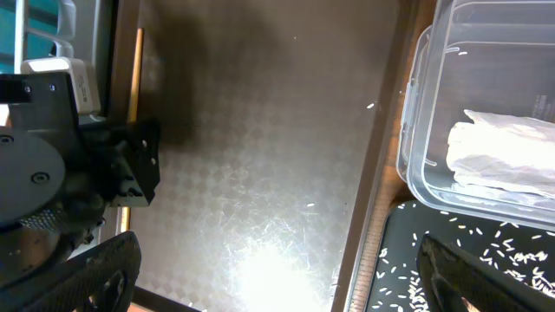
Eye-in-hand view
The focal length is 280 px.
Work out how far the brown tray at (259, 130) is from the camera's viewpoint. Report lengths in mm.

About 287 millimeters

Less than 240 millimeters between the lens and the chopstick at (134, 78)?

Nope

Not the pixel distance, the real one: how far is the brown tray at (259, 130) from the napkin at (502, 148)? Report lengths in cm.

About 20.4 centimeters

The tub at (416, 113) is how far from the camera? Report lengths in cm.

About 16.3 centimeters

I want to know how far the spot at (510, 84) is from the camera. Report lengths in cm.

About 22.5 centimeters

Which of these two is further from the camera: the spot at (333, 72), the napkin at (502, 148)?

The spot at (333, 72)

